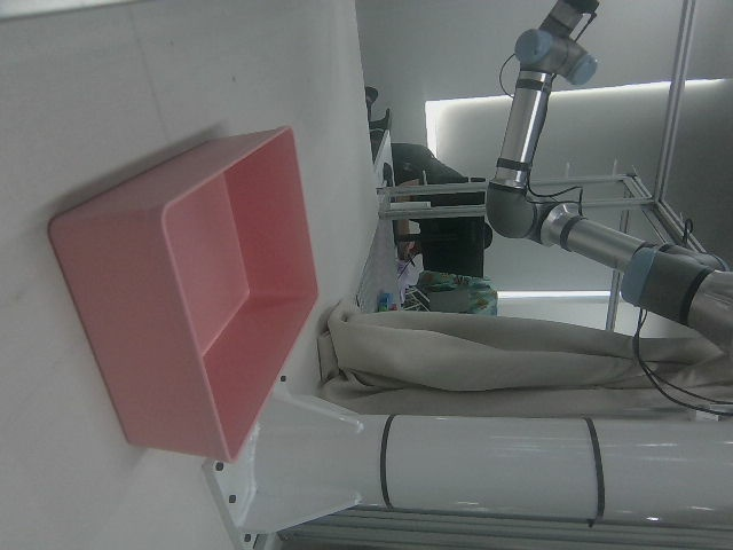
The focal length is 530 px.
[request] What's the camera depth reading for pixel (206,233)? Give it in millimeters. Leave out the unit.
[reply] 632
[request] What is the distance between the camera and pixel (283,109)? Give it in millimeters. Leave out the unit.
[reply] 918
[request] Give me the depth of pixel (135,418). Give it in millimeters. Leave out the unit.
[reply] 461
